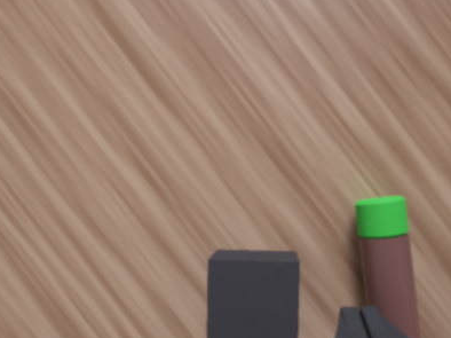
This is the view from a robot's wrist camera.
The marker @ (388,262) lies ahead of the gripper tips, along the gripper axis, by 0.006 meters.
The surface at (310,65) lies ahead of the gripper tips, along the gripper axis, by 0.051 meters.
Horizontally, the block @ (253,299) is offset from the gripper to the left.
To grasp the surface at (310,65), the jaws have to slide left.
